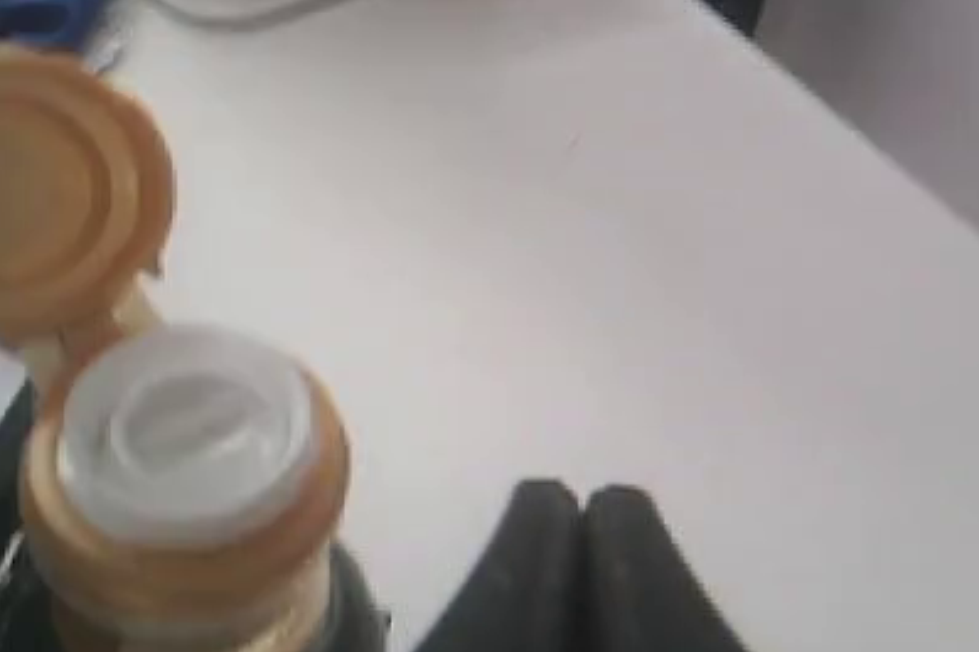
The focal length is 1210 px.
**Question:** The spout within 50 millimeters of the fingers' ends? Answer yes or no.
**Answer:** No

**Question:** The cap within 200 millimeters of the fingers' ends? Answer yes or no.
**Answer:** Yes

